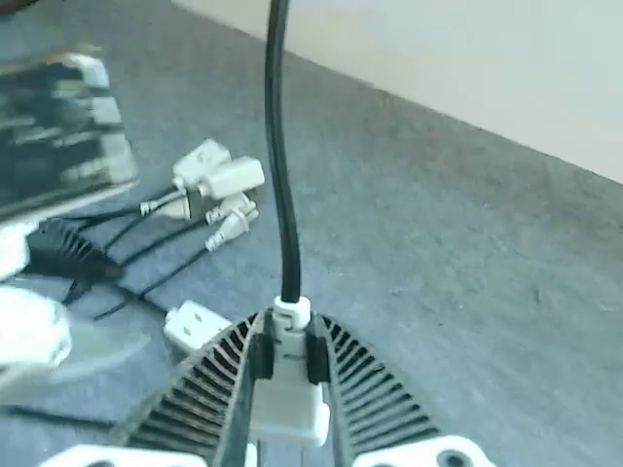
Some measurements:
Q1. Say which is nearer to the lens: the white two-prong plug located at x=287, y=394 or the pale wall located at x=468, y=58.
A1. The white two-prong plug

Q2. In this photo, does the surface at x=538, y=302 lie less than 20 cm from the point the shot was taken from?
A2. No

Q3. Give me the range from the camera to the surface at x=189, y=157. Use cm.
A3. 38.4 cm

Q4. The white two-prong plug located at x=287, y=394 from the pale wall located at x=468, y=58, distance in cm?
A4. 40.7 cm

